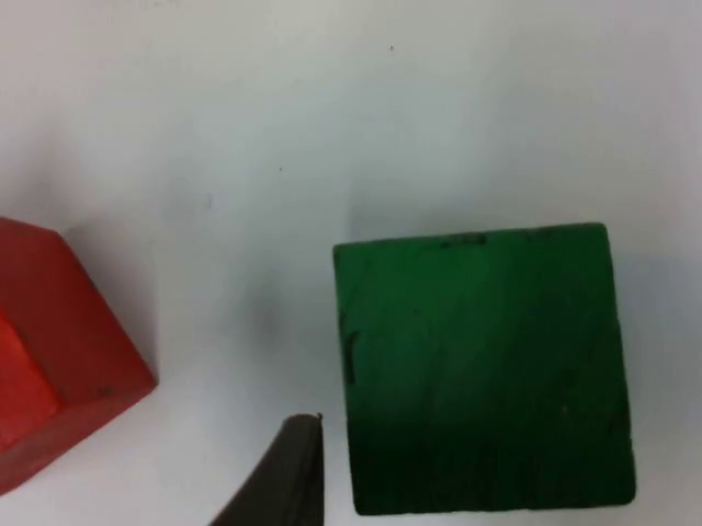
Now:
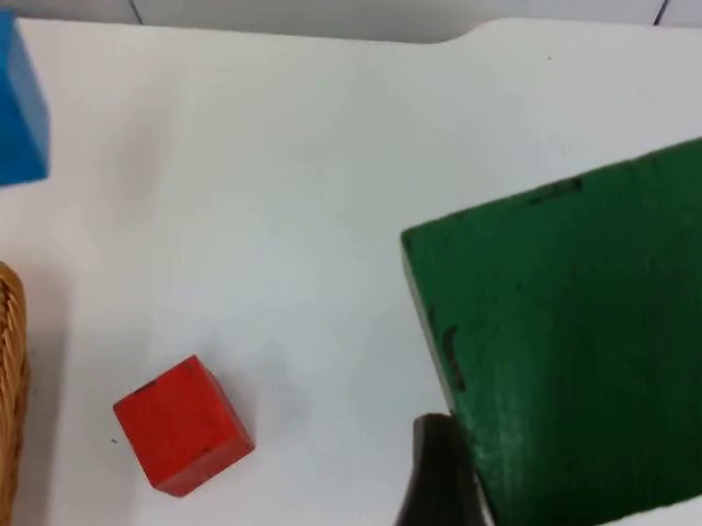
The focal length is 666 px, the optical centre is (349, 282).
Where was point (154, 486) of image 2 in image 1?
out of view
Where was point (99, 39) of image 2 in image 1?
out of view
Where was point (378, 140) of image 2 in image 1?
out of view
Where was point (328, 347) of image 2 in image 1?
[302, 158]
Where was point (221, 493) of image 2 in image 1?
[91, 485]
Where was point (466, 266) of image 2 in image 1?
moved
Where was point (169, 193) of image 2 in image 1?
out of view
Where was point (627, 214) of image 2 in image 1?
moved
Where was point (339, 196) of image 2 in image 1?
out of view
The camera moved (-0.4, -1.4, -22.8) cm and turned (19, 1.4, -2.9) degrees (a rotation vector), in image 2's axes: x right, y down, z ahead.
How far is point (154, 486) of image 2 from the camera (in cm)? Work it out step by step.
Same point in image 1: out of view, so can't triangulate
Estimated depth: about 33.5 cm
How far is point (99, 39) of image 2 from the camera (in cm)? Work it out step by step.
Same point in image 1: out of view, so can't triangulate
Estimated depth: about 51.7 cm
